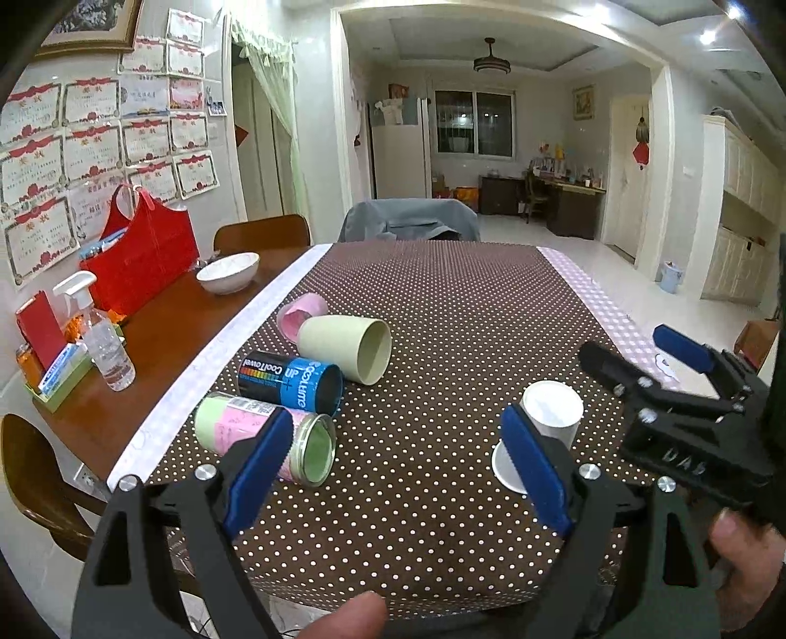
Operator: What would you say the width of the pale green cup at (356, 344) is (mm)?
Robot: 65
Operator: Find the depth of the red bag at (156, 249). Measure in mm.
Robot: 681
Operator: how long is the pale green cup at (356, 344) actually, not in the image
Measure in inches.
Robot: 4.7
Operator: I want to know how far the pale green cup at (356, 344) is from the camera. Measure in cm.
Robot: 32.3
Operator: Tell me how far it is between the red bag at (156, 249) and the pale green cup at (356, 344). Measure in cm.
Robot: 81.0
